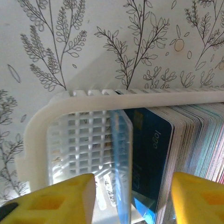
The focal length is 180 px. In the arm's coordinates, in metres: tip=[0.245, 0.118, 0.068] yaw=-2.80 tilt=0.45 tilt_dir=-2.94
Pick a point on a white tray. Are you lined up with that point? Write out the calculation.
White tray: at (41, 133)
Going straight down, the gripper lands at: (101, 128)
Offset right in the image ≈ -0.035 m
Offset up in the image ≈ 0.032 m, after correcting for the viewing angle (in raw pixels, the point is below the landing spot)
Image right, in the arm's axes = (cos(yaw), sin(yaw)) = (cos(-2.80), sin(-2.80)) = (-0.942, -0.335)
Image up, in the arm's axes = (-sin(yaw), cos(yaw)) = (0.335, -0.942)
Move = offset right × image right + offset up × image up = -0.035 × (-0.942, -0.335) + 0.032 × (0.335, -0.942) = (0.044, -0.018) m
New position = tip + move = (0.245, 0.118) + (0.044, -0.018) = (0.289, 0.100) m
Distance to move = √(0.044² + (-0.018)²) = 0.048 m
Lined up (within 0.02 m)? 0.048 ≥ 0.02, so no
